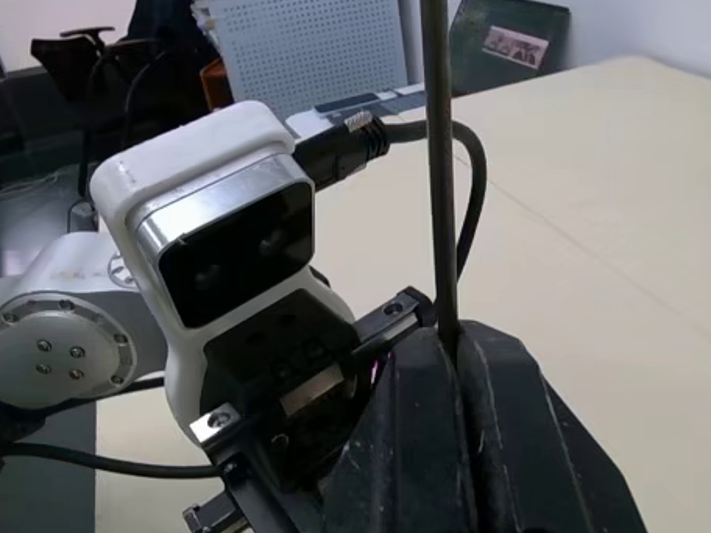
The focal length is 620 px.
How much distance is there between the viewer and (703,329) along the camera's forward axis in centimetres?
38.4

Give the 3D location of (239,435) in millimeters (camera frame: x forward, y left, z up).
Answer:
(158, 30, -44)

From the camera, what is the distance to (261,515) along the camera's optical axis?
15.1 centimetres

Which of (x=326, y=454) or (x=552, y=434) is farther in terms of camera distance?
(x=326, y=454)

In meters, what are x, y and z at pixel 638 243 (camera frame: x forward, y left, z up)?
(0.476, -0.224, 0.018)

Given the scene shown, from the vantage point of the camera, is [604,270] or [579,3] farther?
[579,3]

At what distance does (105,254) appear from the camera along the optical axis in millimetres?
240

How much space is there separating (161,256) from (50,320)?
111mm

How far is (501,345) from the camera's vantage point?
0.266 feet

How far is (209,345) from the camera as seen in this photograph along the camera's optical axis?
169mm

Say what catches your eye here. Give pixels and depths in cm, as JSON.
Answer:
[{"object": "thin rod", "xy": [437, 119], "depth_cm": 8.3}]

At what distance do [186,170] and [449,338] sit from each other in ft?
0.261

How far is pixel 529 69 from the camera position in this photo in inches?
40.05

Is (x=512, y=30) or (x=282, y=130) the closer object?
(x=282, y=130)

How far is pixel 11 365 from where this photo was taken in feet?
0.762

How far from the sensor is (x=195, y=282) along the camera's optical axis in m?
0.149

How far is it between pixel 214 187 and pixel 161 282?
0.025 meters

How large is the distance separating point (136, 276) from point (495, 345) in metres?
0.103
